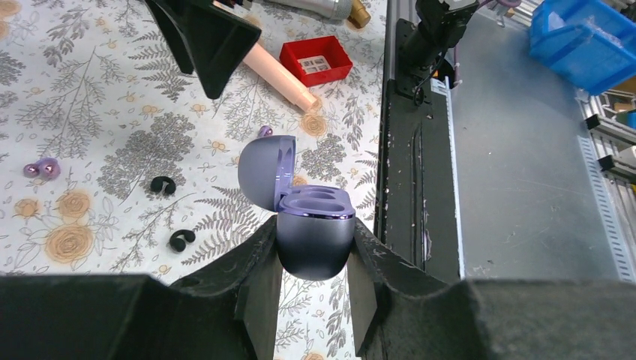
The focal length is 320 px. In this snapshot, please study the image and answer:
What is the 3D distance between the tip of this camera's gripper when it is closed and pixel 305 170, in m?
0.300

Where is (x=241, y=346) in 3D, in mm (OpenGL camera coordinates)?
(-16, -34, -66)

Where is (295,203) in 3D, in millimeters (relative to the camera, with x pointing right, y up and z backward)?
(-8, -7, -108)

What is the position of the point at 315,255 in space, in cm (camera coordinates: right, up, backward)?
(-0.1, -2.4, -10.6)

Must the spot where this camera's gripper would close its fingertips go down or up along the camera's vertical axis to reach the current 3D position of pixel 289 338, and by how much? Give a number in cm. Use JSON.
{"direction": "down", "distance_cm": 15.2}

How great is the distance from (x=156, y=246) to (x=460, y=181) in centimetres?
45.4

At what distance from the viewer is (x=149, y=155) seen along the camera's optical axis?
38.4 centimetres

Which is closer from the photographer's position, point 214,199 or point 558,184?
point 214,199

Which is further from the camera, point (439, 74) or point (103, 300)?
point (439, 74)

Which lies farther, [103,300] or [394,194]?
[394,194]

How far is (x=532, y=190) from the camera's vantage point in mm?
580

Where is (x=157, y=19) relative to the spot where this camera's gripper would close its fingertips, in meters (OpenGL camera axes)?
(-0.146, 0.168, -0.143)

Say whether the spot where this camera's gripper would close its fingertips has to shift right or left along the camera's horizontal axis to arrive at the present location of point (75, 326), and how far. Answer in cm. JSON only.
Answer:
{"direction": "left", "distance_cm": 2.1}

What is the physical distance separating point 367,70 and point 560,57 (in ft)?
1.702

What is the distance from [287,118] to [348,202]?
369 millimetres

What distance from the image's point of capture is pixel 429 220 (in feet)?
1.559

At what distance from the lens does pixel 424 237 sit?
1.512 feet

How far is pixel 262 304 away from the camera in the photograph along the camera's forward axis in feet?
0.278

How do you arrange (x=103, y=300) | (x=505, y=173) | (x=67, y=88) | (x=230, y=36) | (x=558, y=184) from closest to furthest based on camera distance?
(x=103, y=300), (x=230, y=36), (x=67, y=88), (x=505, y=173), (x=558, y=184)

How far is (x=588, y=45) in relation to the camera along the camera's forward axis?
0.701 meters

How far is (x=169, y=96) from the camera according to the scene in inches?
16.66

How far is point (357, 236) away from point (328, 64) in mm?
481

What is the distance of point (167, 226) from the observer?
0.359 m

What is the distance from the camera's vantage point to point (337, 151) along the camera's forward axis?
1.563 feet

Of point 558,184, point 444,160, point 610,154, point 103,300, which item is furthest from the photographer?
point 610,154

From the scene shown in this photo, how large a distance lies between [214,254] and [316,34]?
1.350 ft

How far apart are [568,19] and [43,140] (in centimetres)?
109.6
